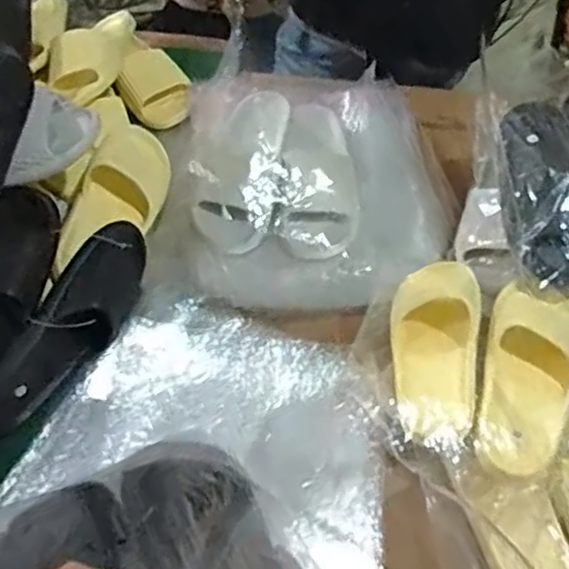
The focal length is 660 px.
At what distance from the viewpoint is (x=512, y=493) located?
67.5cm

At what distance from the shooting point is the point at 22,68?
0.684 metres

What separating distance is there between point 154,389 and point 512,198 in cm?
46.4

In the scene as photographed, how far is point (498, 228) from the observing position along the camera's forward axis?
0.828 m

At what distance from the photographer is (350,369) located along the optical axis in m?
0.777

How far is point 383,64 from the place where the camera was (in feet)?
3.640

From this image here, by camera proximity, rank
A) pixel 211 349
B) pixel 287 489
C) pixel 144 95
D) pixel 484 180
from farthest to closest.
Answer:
pixel 144 95 → pixel 484 180 → pixel 211 349 → pixel 287 489

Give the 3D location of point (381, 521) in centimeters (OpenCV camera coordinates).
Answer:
(10.1, 24.7, 69.3)

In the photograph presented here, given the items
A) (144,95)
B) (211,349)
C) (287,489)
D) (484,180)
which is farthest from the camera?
(144,95)

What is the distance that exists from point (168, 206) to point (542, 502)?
0.554 metres

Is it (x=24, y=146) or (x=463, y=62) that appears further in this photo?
(x=463, y=62)

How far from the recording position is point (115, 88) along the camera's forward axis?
92.8 cm

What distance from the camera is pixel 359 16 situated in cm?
107.4

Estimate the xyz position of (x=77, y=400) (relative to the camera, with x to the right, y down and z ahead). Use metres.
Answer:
(-0.227, 0.128, 0.728)

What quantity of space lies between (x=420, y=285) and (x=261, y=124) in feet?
0.973

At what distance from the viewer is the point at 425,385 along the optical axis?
73.0cm

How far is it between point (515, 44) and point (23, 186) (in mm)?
1100

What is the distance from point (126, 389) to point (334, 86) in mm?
583

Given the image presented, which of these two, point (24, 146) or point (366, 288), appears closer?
point (24, 146)

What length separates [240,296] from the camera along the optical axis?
2.682ft

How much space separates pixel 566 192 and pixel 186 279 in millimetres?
452

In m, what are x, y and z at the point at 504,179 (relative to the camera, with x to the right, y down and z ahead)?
(0.262, -0.125, 0.789)

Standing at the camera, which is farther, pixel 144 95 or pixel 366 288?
pixel 144 95
